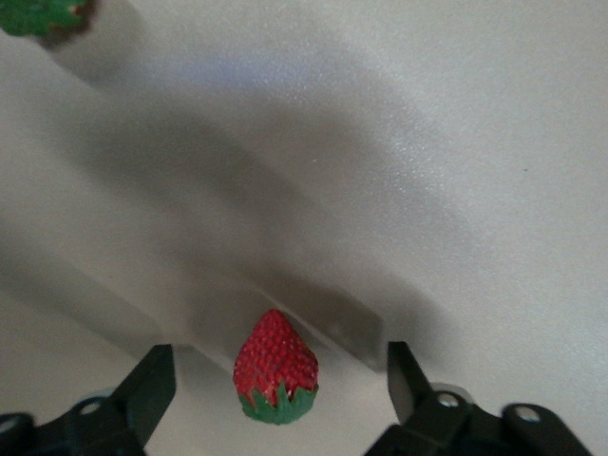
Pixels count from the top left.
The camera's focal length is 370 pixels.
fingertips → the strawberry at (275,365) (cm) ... 3.7
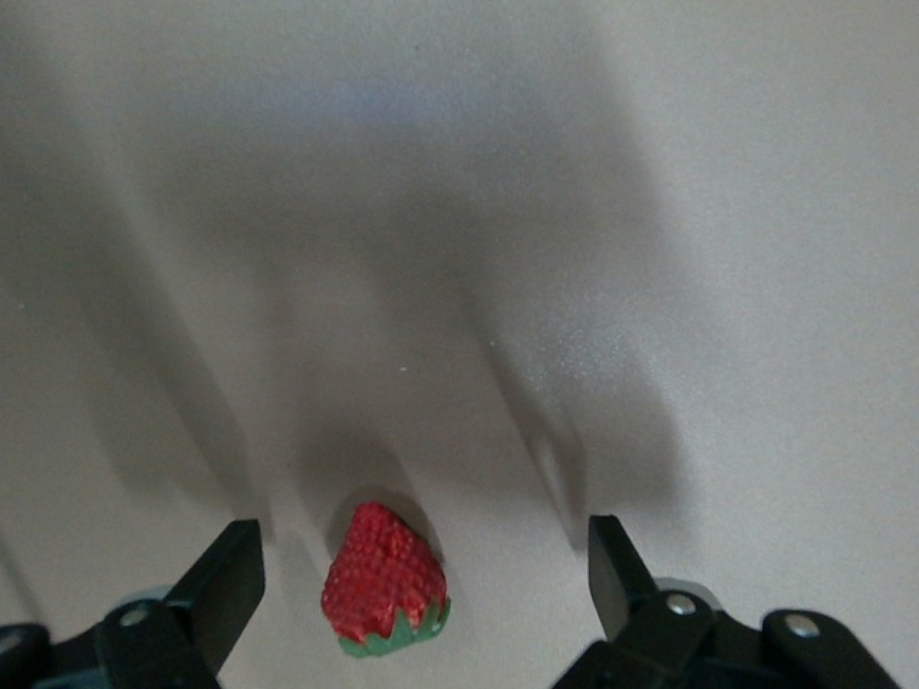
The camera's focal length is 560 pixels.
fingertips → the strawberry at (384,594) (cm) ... 2.8
